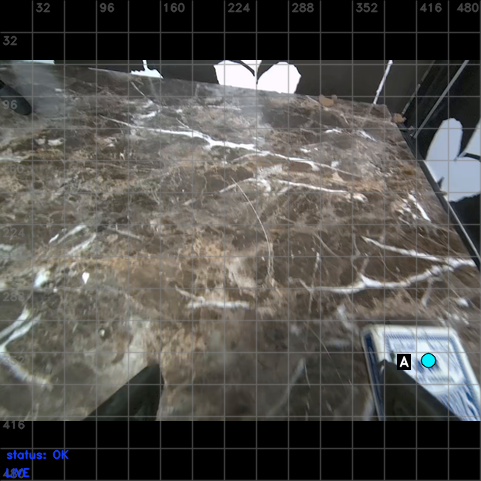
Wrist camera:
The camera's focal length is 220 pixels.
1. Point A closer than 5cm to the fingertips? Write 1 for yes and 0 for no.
0
